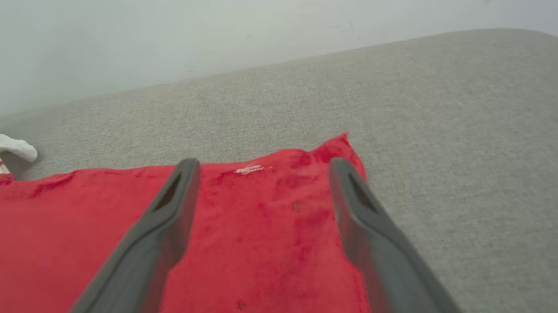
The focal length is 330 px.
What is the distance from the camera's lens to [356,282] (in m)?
0.166

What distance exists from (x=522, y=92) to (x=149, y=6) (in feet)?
1.568

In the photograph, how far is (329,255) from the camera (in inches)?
6.98

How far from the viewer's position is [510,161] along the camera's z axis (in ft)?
0.698

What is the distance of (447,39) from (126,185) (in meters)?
0.361

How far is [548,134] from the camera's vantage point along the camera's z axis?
0.228 m

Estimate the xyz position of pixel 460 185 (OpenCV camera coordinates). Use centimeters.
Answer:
(11.0, 1.7, 20.3)

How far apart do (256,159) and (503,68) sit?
0.242 m

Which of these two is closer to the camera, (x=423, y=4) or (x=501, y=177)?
(x=501, y=177)

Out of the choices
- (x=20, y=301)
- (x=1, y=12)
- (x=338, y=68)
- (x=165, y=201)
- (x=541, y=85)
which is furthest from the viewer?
(x=1, y=12)

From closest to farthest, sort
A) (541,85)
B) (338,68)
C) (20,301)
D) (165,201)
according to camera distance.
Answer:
(165,201) → (20,301) → (541,85) → (338,68)

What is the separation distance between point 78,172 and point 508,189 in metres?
0.301

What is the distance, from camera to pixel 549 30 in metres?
0.544

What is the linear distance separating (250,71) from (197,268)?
257 millimetres

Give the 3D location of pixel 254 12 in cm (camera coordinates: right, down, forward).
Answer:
(-3.8, -22.3, 49.4)

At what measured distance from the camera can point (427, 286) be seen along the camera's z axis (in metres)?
0.070

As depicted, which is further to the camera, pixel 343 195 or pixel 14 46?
pixel 14 46

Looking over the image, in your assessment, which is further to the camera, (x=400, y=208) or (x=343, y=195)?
(x=400, y=208)

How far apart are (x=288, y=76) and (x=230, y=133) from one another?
0.113 metres

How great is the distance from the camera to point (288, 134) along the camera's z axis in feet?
0.855

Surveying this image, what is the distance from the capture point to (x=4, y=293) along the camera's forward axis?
0.600 ft

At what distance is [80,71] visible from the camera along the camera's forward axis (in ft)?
1.747

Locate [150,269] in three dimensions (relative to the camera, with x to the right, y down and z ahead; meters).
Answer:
(-0.028, 0.025, 0.070)
